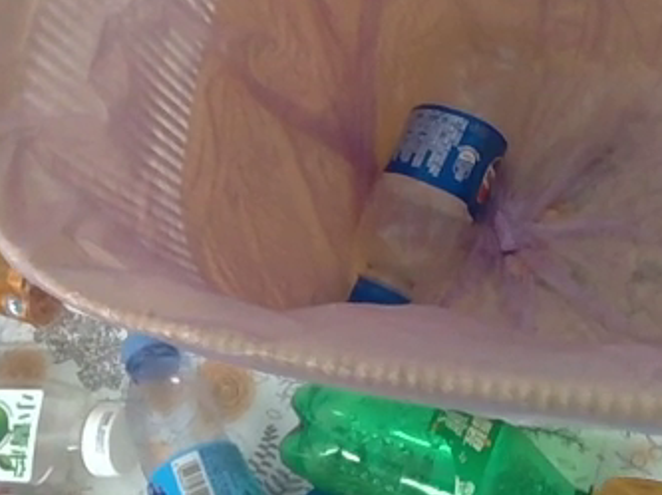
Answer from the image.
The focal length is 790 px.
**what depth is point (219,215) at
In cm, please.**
About 30.1cm from the camera.

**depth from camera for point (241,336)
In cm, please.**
Roughly 13.9cm.

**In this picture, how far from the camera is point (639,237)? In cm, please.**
It's roughly 40.0cm from the lens.

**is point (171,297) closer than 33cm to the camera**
yes

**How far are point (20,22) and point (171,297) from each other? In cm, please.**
It's about 9.8cm.

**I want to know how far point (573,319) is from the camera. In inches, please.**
That's 16.0in.

